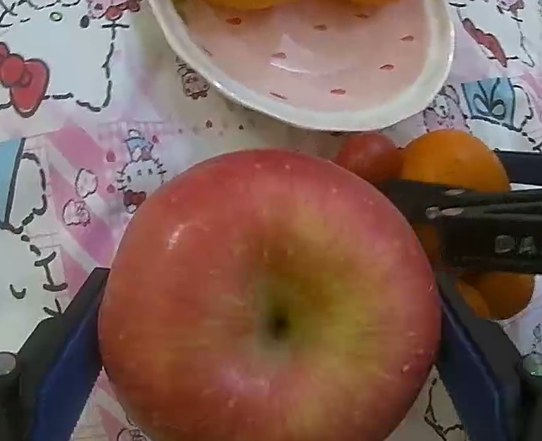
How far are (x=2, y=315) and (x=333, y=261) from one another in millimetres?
171

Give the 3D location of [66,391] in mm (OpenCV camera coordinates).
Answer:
(-42, 37, 78)

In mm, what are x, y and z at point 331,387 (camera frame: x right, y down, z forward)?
(12, 32, 79)

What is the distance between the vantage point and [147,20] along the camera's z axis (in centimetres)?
21.1

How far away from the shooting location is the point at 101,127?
0.194 metres

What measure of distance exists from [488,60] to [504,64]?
20mm

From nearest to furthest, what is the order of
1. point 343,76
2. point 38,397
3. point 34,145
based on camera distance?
point 38,397, point 34,145, point 343,76

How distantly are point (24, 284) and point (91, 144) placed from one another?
7.5 cm

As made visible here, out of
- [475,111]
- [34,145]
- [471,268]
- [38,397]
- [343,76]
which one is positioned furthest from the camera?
[475,111]

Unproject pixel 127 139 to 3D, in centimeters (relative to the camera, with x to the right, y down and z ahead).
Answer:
(-6.9, -3.8, 19.8)

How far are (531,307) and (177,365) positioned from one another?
0.861ft

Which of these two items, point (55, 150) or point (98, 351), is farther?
point (55, 150)

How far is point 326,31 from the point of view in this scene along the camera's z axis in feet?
0.826

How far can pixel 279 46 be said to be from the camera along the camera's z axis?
9.48 inches

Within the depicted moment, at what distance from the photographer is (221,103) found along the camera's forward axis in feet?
0.729

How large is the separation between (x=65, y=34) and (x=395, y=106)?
186 mm

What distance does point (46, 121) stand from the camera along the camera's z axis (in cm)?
18.4

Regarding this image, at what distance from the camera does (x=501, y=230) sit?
5.31 inches

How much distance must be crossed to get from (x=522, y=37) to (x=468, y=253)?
271 millimetres

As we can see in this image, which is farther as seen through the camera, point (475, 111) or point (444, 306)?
point (475, 111)

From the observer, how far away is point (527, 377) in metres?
0.070

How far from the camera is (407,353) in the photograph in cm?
8.3

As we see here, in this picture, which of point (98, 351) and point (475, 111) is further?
point (475, 111)
